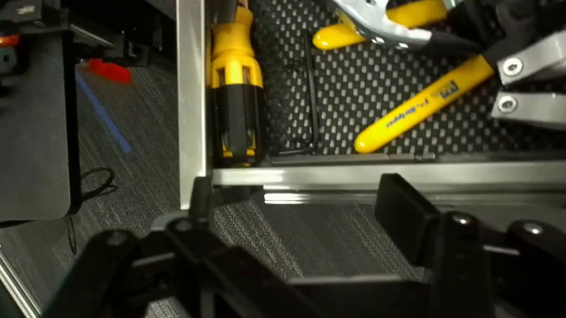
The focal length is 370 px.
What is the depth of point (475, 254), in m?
0.091
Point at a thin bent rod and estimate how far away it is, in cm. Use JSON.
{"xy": [313, 106], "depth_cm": 25.2}
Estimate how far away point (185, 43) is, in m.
0.224
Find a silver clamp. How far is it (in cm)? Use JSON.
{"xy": [372, 17], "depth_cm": 20.5}
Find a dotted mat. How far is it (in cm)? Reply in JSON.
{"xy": [341, 106], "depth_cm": 24.8}
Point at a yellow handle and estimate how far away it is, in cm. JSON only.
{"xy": [425, 106], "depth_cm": 22.4}
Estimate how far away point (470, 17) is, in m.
0.199
